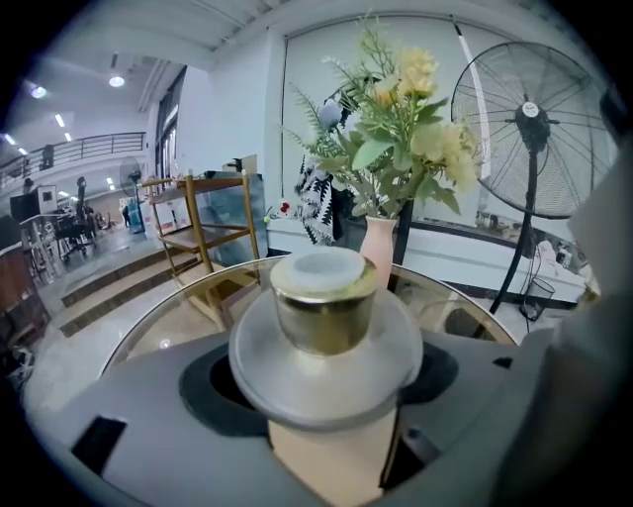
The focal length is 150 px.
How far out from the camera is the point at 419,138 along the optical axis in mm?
98

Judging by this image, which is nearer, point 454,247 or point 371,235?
point 371,235

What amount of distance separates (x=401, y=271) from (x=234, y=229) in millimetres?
736

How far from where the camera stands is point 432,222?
1025mm

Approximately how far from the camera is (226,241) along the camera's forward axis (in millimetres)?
516

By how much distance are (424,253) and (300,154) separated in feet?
4.238

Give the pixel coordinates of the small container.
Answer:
[325,303]

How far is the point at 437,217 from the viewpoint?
0.925m

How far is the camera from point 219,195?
84.6 centimetres

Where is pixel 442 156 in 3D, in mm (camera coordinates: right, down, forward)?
(114, -89, 100)

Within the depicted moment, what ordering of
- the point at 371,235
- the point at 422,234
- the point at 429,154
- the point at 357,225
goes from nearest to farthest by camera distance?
the point at 429,154
the point at 371,235
the point at 357,225
the point at 422,234

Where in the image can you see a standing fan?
[530, 130]

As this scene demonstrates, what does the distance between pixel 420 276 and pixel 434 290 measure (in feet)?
0.172

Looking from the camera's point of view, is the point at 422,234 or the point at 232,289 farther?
the point at 422,234

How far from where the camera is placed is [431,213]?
934 mm

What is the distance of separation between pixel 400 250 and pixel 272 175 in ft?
4.021

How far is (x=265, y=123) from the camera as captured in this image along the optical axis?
1013 mm

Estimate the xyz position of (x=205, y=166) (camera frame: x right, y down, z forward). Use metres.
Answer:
(-1.442, -1.088, 1.462)

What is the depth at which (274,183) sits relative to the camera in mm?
1277
